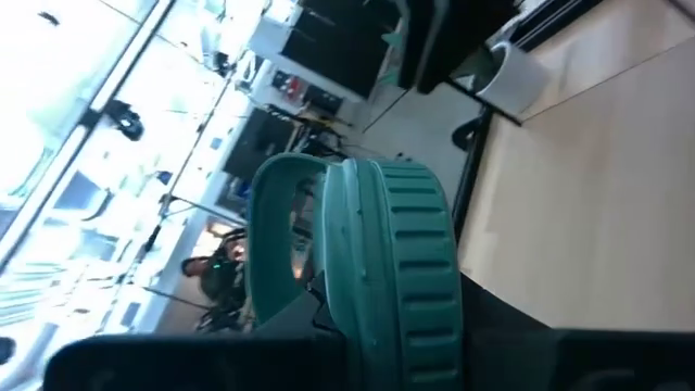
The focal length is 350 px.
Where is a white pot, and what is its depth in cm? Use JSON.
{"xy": [513, 91], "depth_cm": 53.5}
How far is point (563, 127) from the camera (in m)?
0.45
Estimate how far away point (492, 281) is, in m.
0.46
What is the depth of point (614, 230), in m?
0.30
